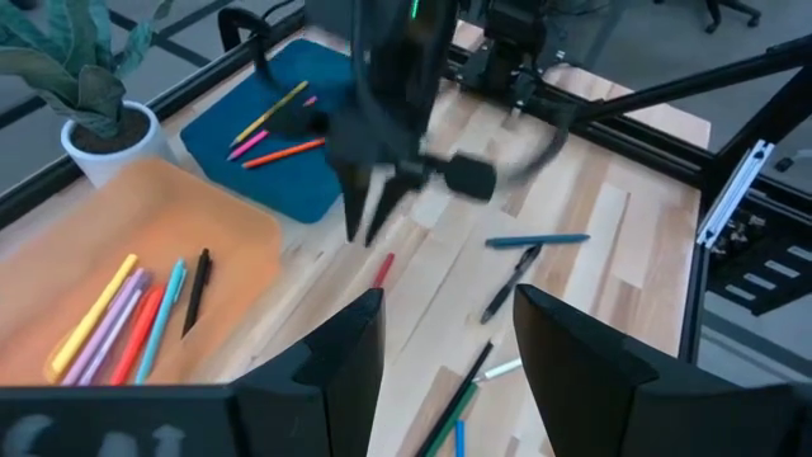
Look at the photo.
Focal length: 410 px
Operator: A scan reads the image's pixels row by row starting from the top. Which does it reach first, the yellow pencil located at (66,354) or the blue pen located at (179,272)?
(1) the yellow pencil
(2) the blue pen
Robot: 2
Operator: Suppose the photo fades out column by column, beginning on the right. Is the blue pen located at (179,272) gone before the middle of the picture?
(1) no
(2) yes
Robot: 1
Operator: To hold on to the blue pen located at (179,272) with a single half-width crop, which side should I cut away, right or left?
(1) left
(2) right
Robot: 2
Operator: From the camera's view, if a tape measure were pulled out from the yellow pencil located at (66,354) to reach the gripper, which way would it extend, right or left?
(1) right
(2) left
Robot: 1
